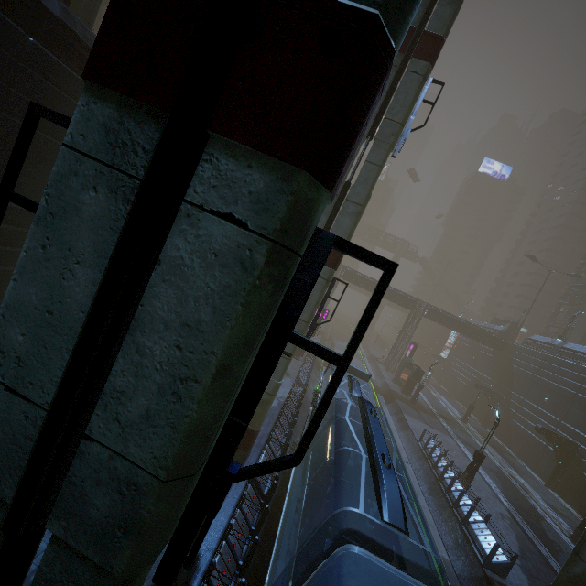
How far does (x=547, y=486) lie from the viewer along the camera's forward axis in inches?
1065

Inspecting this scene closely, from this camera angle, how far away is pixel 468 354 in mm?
52219

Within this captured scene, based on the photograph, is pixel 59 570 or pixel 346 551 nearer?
pixel 59 570

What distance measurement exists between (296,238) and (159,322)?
1.21 metres

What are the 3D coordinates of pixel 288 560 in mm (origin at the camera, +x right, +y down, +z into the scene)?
(-109, 7113, 7781)

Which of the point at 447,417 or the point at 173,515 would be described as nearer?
the point at 173,515

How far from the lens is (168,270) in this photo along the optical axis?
2201mm

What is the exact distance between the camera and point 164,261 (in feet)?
7.23

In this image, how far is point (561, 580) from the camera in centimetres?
1162

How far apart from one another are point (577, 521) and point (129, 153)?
36234mm

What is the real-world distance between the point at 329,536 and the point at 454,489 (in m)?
15.5

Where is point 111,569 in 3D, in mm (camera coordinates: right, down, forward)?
(-1438, 2184, 2318)

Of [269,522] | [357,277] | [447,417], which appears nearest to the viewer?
[269,522]

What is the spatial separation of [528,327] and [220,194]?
89.0m

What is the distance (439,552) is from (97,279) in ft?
59.4

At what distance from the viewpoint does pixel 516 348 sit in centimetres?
4047

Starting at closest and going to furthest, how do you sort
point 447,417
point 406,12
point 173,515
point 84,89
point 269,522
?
1. point 406,12
2. point 84,89
3. point 173,515
4. point 269,522
5. point 447,417

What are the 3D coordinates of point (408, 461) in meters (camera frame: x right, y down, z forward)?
(8.12, 11.78, 20.55)

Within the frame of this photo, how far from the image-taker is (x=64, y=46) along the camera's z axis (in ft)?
38.4

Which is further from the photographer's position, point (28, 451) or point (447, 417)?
point (447, 417)

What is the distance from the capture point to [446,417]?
34781 mm

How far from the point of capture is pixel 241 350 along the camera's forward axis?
226 centimetres

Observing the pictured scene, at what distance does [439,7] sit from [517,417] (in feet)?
133
